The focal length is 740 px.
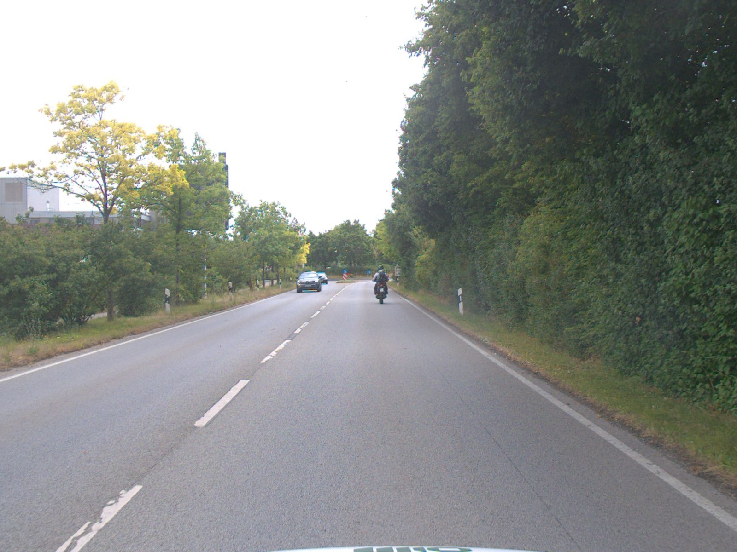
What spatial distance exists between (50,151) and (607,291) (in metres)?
17.7

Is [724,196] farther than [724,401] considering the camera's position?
No

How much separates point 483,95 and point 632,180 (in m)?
3.06

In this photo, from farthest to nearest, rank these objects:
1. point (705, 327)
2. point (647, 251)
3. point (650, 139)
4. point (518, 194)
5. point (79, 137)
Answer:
point (79, 137)
point (518, 194)
point (647, 251)
point (705, 327)
point (650, 139)

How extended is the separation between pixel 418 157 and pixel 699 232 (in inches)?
695

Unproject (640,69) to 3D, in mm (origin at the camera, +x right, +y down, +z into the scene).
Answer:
(2871, -2078, 7823)

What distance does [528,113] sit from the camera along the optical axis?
35.9 ft

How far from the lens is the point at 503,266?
63.3ft

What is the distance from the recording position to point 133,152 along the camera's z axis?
22.3 metres

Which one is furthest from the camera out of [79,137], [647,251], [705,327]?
[79,137]

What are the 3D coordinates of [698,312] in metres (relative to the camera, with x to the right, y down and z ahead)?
(3.71, 0.39, 8.32)

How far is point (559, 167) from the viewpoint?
11.3 metres

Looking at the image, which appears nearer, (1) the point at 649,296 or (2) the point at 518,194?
(1) the point at 649,296

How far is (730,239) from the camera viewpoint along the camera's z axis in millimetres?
7360

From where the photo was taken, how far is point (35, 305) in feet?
55.2

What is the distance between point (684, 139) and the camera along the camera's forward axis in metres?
8.08

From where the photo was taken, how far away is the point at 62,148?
22.2 m

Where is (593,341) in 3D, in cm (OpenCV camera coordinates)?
(381, 105, 1254)

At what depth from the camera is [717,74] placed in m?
6.57

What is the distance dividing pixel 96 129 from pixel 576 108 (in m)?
17.5

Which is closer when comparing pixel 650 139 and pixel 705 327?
pixel 650 139

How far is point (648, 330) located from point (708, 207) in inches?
98.0

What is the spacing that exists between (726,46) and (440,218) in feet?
78.2
